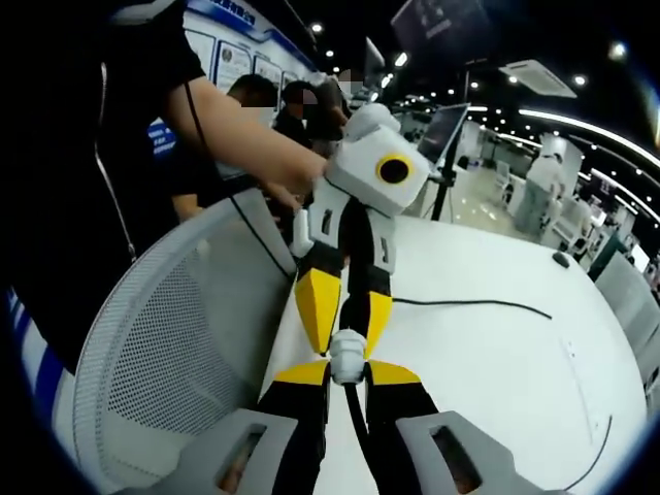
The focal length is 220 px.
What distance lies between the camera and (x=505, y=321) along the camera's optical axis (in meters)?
0.32

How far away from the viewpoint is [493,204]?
372.4cm

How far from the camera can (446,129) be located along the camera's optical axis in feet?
1.78

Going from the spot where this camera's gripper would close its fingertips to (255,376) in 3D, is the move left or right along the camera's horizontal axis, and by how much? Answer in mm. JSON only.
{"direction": "left", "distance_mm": 112}

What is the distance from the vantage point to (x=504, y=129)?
3.83 m

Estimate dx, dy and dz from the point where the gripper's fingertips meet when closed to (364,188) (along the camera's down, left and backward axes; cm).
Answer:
(-11.9, -1.8, -5.2)

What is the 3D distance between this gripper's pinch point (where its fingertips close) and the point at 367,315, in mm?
31

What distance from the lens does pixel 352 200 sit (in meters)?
0.19

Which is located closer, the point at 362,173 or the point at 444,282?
the point at 362,173

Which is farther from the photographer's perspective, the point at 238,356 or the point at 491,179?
the point at 491,179

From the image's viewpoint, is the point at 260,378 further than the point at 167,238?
Yes

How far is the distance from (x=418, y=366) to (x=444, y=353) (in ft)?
0.17

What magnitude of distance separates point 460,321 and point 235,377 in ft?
1.16

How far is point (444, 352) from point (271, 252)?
317mm

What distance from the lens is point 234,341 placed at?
0.780 feet

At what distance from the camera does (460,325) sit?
31.5cm

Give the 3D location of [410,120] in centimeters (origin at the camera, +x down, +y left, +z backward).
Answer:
(-332.7, -176.9, -440.1)

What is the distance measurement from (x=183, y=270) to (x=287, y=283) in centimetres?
19.6

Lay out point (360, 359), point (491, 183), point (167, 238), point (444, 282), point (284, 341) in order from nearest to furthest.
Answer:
point (360, 359), point (167, 238), point (284, 341), point (444, 282), point (491, 183)

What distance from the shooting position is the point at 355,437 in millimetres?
176

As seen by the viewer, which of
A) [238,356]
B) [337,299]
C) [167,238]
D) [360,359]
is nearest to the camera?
[360,359]

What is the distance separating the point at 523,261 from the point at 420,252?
0.39 m

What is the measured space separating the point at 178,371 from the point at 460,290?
1.558 ft

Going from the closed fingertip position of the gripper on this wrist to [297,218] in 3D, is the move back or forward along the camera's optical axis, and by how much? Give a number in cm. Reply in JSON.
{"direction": "forward", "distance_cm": 3.2}

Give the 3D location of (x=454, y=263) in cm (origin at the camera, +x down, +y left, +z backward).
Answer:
(1.8, -27.1, -46.2)

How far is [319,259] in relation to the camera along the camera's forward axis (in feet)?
0.45

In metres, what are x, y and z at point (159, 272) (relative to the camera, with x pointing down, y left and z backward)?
(0.018, 0.195, -0.178)
